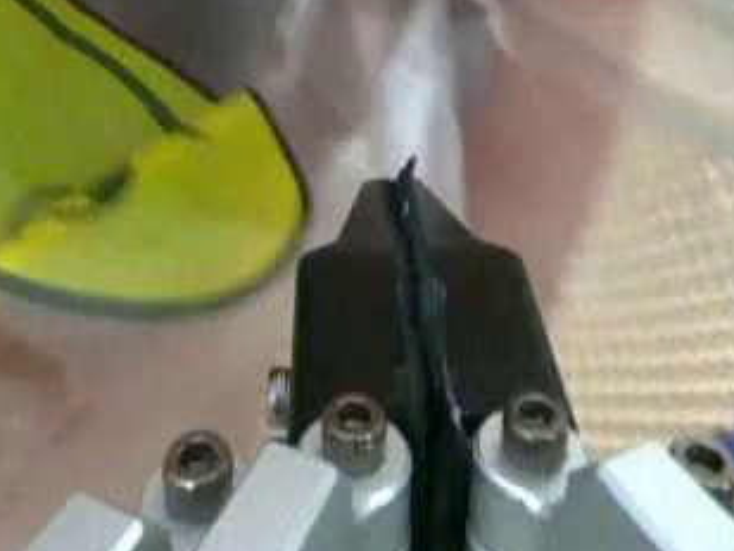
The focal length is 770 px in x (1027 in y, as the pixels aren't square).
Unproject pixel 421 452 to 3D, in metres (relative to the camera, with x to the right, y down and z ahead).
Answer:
(0.007, 0.017, 0.099)

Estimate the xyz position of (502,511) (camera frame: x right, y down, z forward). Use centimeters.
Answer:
(1.5, 2.0, 8.8)

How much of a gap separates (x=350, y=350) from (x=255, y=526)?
0.108 ft

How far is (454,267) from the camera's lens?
0.120 m

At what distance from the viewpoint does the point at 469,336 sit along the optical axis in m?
0.107

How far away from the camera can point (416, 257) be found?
12.1 centimetres

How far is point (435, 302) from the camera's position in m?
0.111

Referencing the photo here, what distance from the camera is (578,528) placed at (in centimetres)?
8.1

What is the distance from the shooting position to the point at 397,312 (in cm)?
11.0

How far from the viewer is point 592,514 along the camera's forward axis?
0.079 m

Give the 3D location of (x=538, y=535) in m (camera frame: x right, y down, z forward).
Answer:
(0.019, 0.021, 0.087)

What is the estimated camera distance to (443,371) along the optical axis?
10.1cm

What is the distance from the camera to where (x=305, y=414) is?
9.7 centimetres

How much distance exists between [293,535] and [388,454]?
0.82 inches
